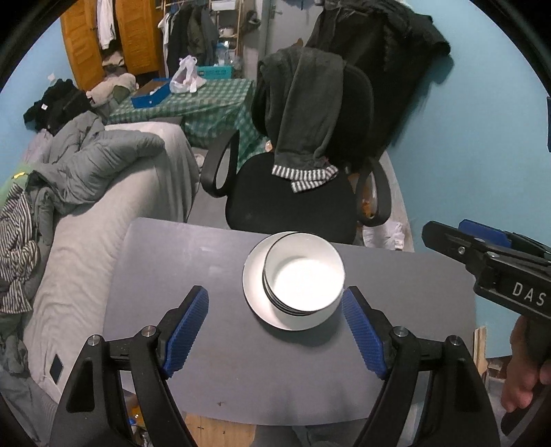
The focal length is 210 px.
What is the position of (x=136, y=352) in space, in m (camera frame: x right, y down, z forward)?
(-0.057, 0.050, 0.062)

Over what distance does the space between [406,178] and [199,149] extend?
1.341 m

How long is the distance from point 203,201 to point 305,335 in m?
1.074

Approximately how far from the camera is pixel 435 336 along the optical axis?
13.42 inches

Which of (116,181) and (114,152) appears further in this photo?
(116,181)

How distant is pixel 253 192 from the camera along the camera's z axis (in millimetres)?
729

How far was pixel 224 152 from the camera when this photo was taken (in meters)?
0.608

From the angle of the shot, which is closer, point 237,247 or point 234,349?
point 234,349

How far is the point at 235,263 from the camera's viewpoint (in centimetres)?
38.9

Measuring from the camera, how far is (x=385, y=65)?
1.816 ft

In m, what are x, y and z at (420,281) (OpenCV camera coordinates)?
(0.346, 0.118, 0.403)

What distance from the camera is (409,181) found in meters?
0.817

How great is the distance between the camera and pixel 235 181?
739 mm

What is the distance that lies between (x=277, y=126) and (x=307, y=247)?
0.587 metres

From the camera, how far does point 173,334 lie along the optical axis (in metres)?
0.078

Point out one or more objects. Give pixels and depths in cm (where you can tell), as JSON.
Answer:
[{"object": "black office chair", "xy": [293, 192], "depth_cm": 74.5}, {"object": "grey table", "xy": [206, 360], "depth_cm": 30.2}, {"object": "grey couch", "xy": [86, 240]}, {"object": "blue wall", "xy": [464, 154]}, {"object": "white plate", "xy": [256, 292], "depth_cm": 31.9}]

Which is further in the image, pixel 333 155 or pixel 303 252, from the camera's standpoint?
pixel 333 155

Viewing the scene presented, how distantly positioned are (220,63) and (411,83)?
1521 millimetres
